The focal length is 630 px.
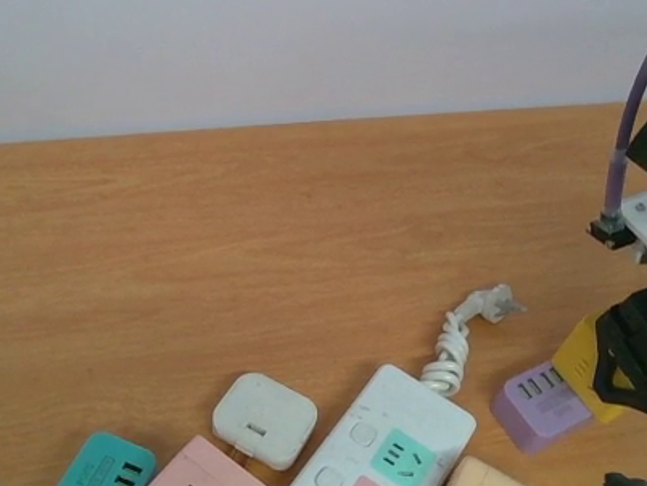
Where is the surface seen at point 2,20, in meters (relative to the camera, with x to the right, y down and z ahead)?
(-0.270, -0.187, 0.528)

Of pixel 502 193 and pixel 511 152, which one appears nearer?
pixel 502 193

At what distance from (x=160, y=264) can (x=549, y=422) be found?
329mm

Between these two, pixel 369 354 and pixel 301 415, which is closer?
pixel 301 415

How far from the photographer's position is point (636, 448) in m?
0.47

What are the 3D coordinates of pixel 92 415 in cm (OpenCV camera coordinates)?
(-16.4, 12.3, 43.2)

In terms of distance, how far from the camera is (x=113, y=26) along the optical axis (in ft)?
1.83

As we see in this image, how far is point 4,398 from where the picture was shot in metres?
0.43

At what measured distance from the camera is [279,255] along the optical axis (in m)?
0.55

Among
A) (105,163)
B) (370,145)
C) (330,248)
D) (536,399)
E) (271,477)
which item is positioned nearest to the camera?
(271,477)

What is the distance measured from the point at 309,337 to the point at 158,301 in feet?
0.41

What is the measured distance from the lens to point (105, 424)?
429mm

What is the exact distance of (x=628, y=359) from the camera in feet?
1.20

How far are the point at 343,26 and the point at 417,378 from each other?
0.34 m

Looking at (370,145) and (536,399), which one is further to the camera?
(370,145)

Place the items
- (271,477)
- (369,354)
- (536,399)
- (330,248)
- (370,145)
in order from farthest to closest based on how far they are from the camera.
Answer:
(370,145)
(330,248)
(369,354)
(536,399)
(271,477)

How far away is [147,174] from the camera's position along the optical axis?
0.60 m

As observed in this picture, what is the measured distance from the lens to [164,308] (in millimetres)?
502

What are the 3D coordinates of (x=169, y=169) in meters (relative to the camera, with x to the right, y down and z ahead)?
(-0.149, -0.070, 0.610)

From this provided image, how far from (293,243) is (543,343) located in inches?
8.97

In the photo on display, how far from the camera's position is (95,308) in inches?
19.43

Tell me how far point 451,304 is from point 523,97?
0.32 meters

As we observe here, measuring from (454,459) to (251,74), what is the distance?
408 millimetres
